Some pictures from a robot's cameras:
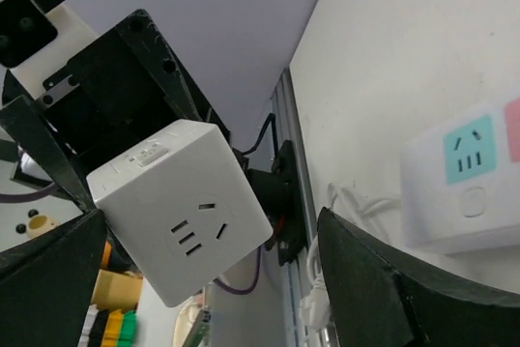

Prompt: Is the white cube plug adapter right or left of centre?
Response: Left

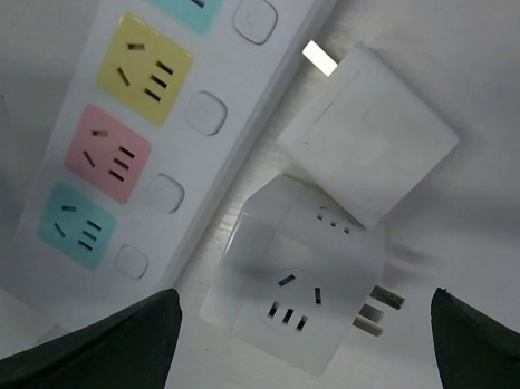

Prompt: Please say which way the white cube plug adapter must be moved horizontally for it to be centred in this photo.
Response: Left

